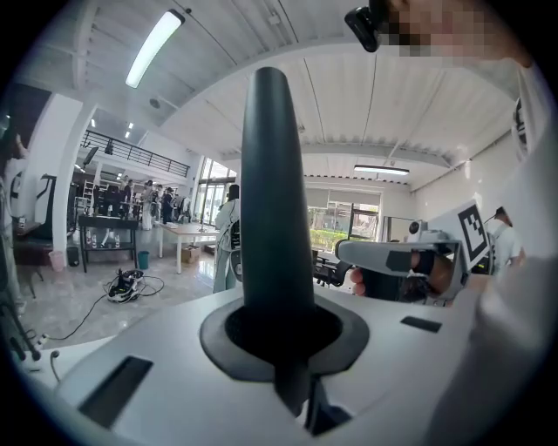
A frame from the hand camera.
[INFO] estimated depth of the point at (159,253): 2.37 metres.
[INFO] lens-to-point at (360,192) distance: 4.06 metres.
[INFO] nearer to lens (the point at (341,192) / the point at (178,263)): The point at (178,263).
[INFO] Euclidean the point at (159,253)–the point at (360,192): 6.04 metres.
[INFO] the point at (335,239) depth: 4.40 metres.
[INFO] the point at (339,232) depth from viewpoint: 4.36 metres.
